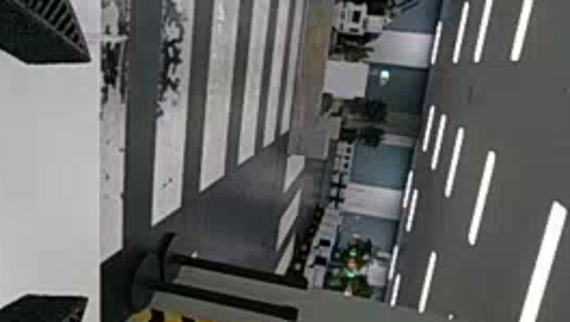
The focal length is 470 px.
1. I need to know which is nearer the camera, the spot at (316, 85) or the spot at (480, 301).
the spot at (480, 301)
2. What is the true 3D distance from the spot at (316, 85) to the spot at (506, 219)?
3.44 m
3. how far away is the spot at (551, 102) from the spot at (480, 301)
2.36 m
4. camera-to-spot at (424, 65) minus camera-to-spot at (245, 288)?
9.58 m
